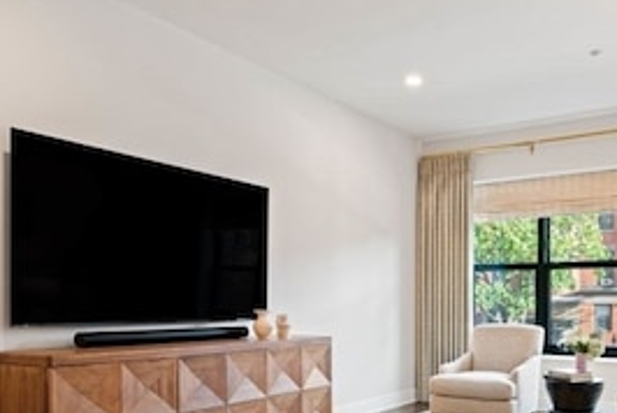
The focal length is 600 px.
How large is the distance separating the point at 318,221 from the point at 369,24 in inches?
66.9

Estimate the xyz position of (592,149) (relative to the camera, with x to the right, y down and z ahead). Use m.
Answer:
(2.55, -0.52, 5.14)

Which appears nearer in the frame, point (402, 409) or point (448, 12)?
point (448, 12)

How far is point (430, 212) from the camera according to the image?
5.99m

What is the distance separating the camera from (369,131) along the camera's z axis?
5.66 metres

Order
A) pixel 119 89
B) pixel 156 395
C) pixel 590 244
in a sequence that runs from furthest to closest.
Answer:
pixel 590 244 > pixel 119 89 > pixel 156 395

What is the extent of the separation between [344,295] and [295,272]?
2.04 ft

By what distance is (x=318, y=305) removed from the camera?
491 cm

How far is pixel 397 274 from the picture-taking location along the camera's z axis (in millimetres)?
5765

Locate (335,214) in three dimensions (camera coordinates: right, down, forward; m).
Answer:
(0.27, 0.09, 5.16)

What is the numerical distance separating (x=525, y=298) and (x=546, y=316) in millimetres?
284

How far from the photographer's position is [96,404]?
297 centimetres

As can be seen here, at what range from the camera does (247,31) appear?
4133 mm

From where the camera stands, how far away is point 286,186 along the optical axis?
4767 millimetres

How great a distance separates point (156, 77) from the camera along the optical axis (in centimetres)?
404

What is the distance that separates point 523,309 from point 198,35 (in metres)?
3.63

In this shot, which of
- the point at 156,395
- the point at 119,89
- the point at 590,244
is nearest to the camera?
the point at 156,395

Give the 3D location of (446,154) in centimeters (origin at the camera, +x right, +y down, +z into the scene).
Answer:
(141, -50, 600)

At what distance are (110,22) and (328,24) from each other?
120 cm

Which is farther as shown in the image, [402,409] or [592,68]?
[402,409]

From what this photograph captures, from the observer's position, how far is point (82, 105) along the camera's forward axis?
3683mm

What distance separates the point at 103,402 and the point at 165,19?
7.55 feet
